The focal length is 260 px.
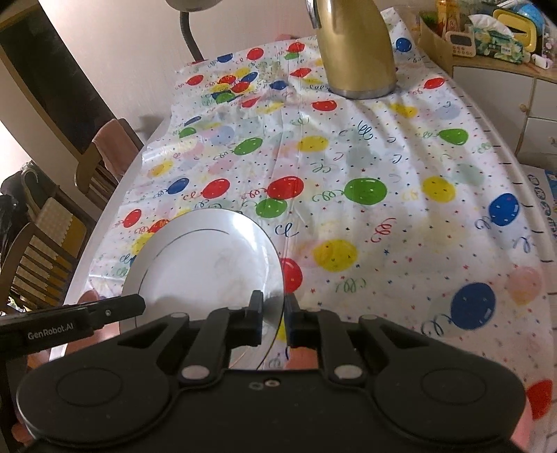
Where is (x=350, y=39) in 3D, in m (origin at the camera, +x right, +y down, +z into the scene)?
(0.127, -0.326, 0.324)

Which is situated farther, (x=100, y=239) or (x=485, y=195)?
(x=100, y=239)

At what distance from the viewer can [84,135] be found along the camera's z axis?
7.450 ft

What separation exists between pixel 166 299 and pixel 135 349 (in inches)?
5.21

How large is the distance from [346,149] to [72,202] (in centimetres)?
201.5

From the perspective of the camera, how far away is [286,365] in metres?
0.215

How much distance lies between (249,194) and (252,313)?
268 mm

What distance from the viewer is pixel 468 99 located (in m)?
0.324

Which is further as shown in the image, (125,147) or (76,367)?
(125,147)

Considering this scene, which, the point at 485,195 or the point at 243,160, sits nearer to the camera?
the point at 485,195

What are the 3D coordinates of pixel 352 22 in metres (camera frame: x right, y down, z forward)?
(0.128, -0.347, 0.298)

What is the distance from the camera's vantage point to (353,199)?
29.3 centimetres

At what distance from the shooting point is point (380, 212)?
27.1cm

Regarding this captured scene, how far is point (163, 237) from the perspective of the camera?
0.669ft

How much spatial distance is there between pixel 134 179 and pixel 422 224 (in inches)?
22.32

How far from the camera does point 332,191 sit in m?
0.309

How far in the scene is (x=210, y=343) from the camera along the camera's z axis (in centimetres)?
7.0
